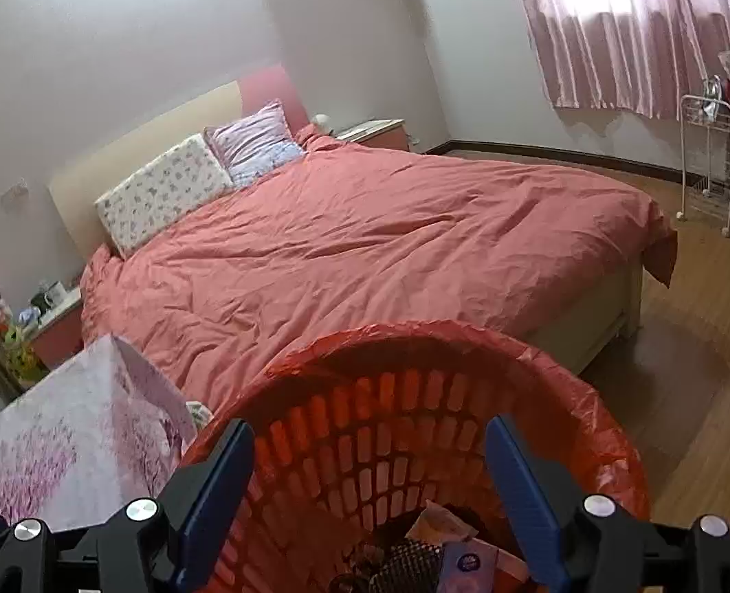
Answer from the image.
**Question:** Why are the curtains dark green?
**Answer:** The curtains are not dark green; they are pink.

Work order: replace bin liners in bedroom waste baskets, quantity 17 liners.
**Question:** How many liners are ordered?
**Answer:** 17 liners

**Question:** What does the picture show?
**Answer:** A two-fingered gripper is held over a red slatted basket with some litter in it, in a bedroom with a large bed, pillows and curtains.

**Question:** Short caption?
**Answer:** Gripper over a bin in a bedroom

**Question:** distance from camera to the orange slatted waste basket near x=442, y=411, in inches? Reply in plain English.
**Answer:** 12.7 inches from the camera.

